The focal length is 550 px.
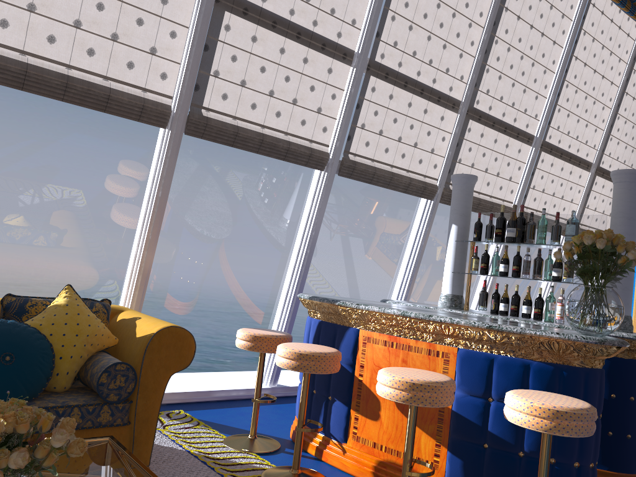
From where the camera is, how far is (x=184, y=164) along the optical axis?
81.0 ft

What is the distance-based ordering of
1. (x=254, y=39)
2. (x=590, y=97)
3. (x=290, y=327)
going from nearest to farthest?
(x=254, y=39) < (x=290, y=327) < (x=590, y=97)

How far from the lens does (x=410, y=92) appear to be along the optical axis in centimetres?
537

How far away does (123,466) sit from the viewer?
223 cm

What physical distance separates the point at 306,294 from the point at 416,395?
1.59 meters

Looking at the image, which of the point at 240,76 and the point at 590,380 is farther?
the point at 240,76

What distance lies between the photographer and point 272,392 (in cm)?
530

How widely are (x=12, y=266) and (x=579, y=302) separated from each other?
23.4 meters

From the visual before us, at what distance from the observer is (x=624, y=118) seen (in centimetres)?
792

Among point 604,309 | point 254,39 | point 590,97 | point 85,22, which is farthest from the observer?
point 590,97

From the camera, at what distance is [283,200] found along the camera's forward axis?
2625 cm

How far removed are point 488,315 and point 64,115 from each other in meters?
23.2

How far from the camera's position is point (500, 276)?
423 centimetres

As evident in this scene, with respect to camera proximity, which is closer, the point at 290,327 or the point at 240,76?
the point at 240,76

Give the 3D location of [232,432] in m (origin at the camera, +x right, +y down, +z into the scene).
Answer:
(-0.71, 1.38, 4.04)

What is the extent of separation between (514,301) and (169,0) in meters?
3.30

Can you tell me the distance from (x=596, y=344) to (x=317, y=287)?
954 inches

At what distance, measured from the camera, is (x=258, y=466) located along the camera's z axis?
11.1ft

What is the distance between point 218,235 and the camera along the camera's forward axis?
82.4 ft

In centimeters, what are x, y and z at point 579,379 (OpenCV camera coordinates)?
(128, 70, 283)

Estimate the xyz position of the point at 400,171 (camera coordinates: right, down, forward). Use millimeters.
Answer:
(720, -736, 5582)

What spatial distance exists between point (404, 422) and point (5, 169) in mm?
22935

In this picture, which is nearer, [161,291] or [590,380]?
[590,380]
